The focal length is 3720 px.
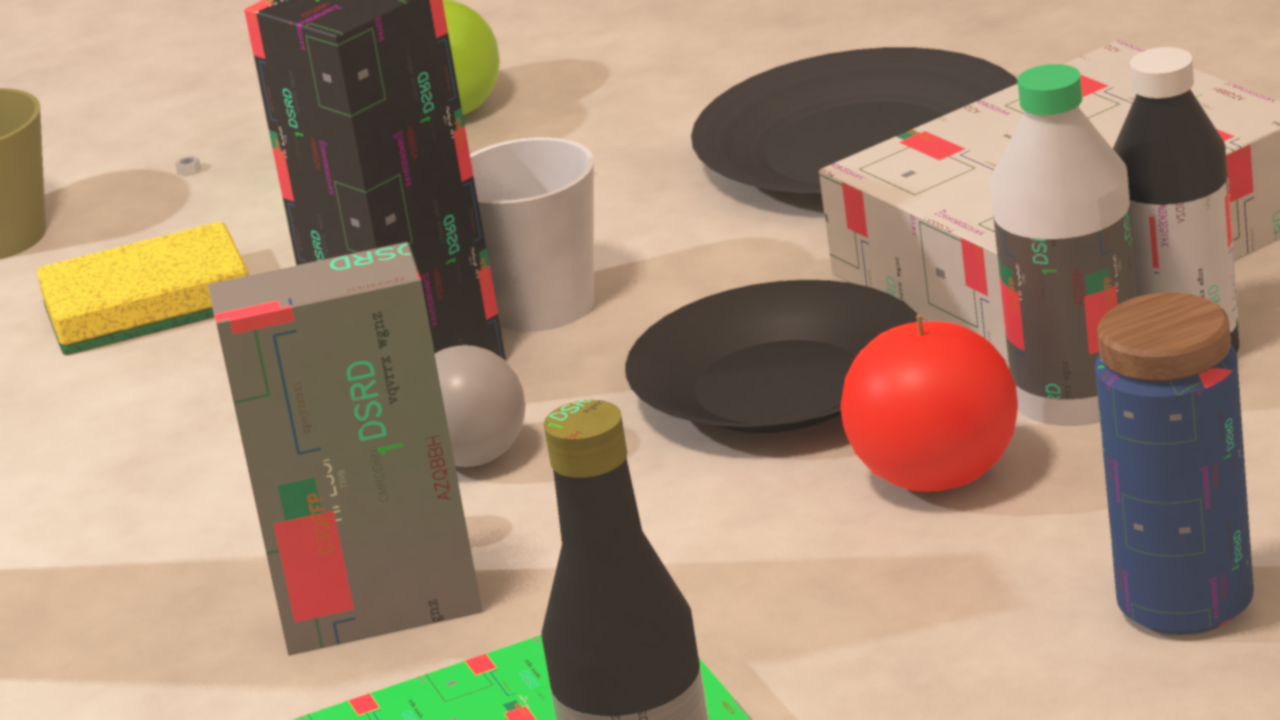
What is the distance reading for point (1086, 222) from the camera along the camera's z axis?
5.813 feet

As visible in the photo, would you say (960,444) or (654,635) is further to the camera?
(960,444)

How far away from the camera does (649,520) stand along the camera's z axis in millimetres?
1800

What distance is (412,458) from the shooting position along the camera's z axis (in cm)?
170.2

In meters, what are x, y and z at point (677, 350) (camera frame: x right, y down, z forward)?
(0.019, -0.005, 1.923)

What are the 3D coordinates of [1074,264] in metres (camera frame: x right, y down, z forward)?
(0.208, -0.046, 1.781)

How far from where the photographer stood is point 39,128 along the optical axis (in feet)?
7.069

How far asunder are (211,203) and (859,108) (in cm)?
38.6

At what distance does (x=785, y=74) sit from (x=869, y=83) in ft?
0.165

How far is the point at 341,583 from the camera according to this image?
1.724 metres

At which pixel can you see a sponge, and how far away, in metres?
(138, 287), 2.049 metres

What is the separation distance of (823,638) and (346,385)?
0.245 meters

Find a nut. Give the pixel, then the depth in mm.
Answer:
[188,166], 2230 mm

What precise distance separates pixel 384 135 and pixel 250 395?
0.235m

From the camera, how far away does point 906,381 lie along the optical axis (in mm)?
1744

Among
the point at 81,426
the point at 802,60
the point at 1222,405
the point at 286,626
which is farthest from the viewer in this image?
the point at 802,60

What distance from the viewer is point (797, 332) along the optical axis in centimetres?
193.6

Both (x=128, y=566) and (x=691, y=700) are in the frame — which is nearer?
(x=691, y=700)

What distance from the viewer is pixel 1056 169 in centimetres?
176.7
